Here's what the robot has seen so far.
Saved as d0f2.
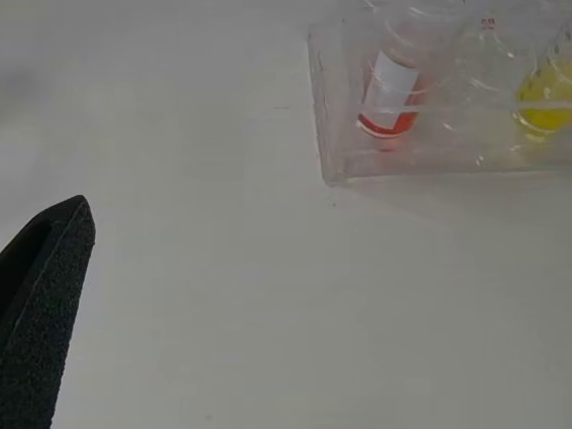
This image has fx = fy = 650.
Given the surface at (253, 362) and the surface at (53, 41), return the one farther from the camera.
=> The surface at (53, 41)
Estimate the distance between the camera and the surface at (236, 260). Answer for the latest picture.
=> 298 mm
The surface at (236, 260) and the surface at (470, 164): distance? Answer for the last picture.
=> 126 mm
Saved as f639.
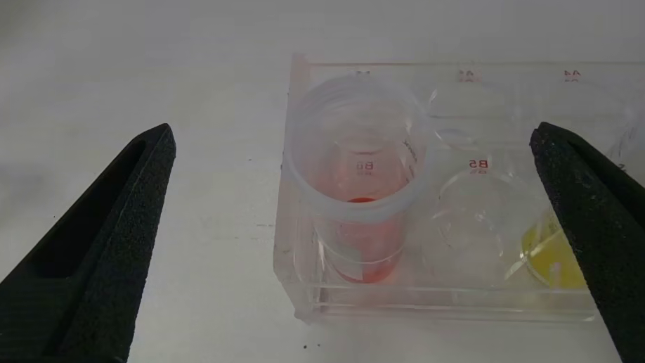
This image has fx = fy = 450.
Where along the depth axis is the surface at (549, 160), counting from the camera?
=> 113 mm
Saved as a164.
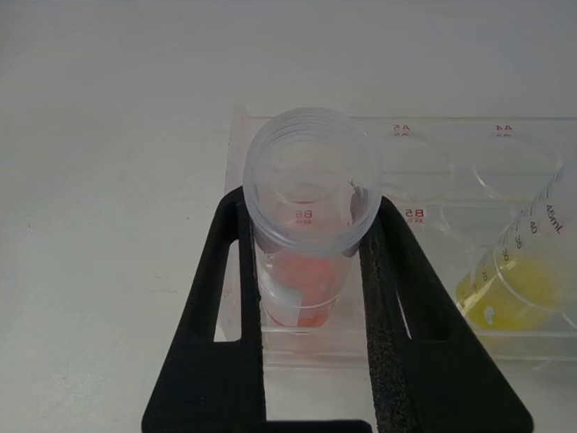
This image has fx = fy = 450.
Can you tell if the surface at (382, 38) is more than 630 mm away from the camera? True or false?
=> False
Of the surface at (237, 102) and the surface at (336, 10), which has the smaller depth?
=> The surface at (237, 102)
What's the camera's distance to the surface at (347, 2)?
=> 325 mm
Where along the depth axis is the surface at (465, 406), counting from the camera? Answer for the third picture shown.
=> 67 mm
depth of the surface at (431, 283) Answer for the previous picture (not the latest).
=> 202 mm
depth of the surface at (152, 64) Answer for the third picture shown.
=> 293 mm
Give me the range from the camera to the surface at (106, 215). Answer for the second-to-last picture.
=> 88 mm
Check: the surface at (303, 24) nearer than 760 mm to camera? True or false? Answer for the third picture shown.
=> True
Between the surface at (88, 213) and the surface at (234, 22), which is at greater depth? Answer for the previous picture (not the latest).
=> The surface at (234, 22)
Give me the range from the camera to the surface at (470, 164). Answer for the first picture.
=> 323 mm
